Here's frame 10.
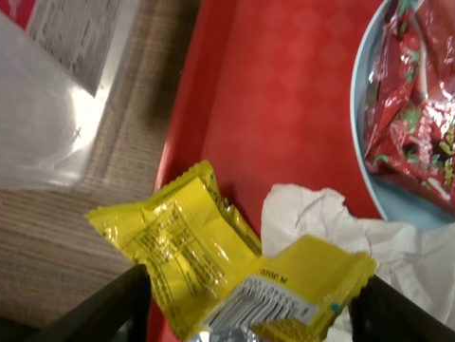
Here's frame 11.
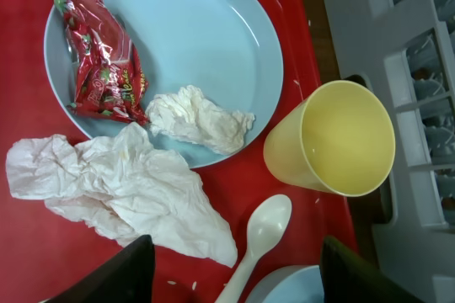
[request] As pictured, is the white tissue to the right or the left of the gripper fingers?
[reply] left
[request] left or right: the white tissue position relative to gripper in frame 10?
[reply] right
